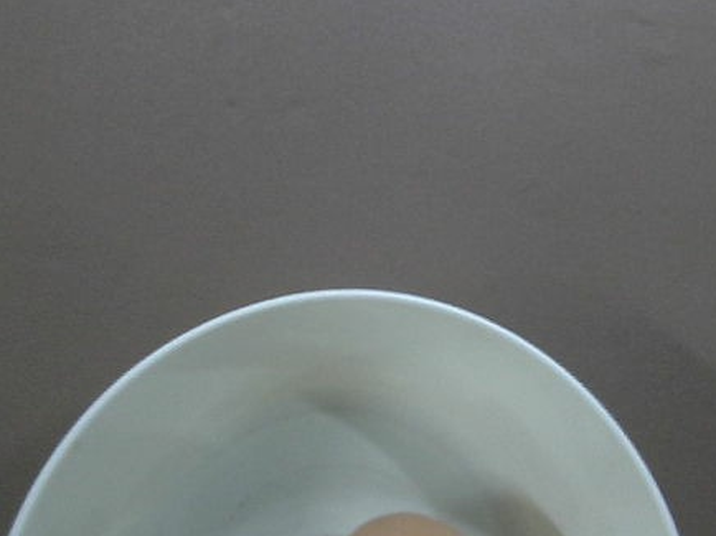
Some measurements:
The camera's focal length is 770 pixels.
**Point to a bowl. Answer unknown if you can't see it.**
(x=335, y=423)

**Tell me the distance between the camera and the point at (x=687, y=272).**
approx. 21 centimeters

